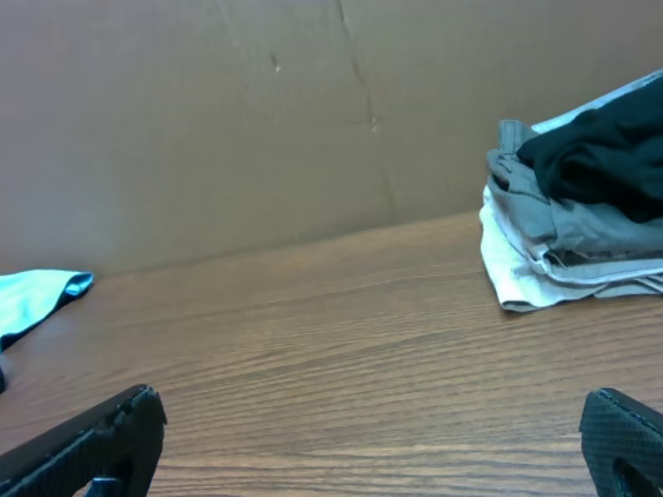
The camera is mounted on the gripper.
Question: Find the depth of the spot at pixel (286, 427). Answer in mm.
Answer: 356

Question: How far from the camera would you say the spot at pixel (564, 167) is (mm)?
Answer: 353

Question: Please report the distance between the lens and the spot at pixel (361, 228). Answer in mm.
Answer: 677

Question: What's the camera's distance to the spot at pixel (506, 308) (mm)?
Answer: 387

